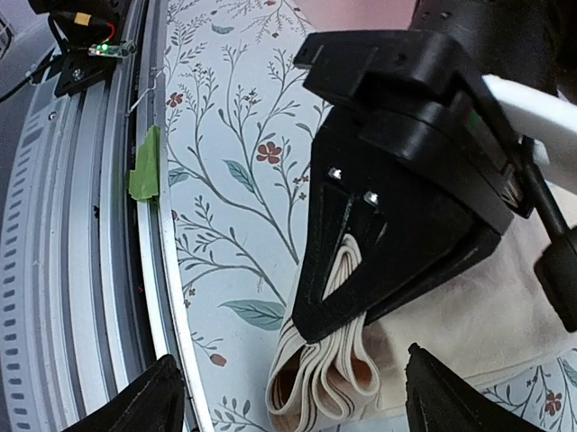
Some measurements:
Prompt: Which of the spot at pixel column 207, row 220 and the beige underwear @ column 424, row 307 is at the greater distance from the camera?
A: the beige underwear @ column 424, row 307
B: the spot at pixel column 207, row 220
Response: B

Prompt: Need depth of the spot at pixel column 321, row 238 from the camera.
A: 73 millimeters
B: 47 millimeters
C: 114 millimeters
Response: C

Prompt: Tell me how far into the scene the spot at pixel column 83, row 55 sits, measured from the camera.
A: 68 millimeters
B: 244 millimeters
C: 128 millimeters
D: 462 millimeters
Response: B

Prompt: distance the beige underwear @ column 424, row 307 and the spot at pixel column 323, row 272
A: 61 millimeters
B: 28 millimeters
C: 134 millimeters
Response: A

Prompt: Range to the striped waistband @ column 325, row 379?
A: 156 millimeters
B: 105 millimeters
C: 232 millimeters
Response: B

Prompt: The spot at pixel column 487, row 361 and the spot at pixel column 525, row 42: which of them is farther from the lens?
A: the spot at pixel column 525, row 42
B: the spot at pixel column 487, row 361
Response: B

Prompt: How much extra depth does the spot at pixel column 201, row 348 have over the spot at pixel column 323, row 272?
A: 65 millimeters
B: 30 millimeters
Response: B

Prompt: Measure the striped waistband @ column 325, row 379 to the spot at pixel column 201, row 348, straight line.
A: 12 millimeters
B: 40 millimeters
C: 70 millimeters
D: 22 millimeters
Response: C

